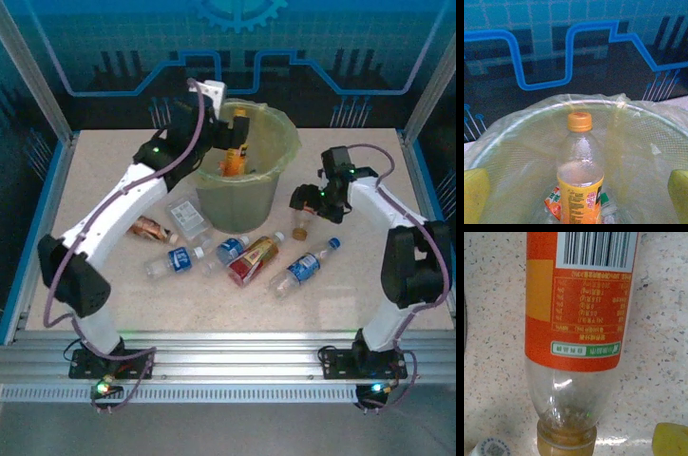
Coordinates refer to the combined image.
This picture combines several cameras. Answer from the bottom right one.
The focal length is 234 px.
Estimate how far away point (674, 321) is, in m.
0.145
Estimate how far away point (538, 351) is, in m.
0.119
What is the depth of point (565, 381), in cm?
12.1
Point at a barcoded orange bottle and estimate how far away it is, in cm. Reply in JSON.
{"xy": [575, 316], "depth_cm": 10.6}
